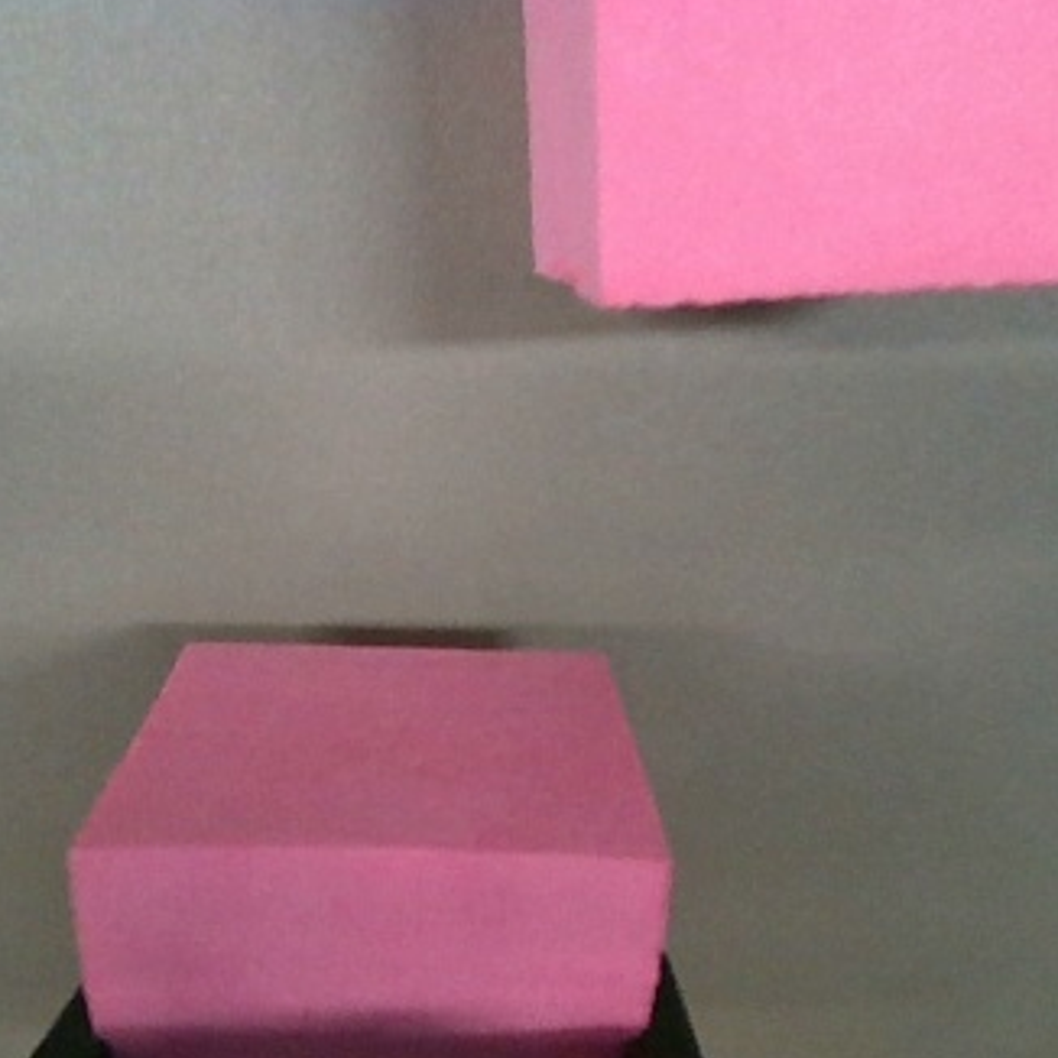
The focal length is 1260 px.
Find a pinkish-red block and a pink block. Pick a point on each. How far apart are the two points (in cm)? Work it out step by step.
Pinkish-red block: at (371, 874), depth ≈ 12.6 cm
Pink block: at (838, 14), depth ≈ 12.7 cm
Offset across the image ≈ 9.9 cm
Depth offset = 12.7 - 12.6 = 0.1 cm
Distance = √(offset across the image² + depth offset²) = √(9.9² + 0.1²) = 9.9 cm
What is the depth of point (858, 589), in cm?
20.8
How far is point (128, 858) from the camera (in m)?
0.12
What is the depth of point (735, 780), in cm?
21.6
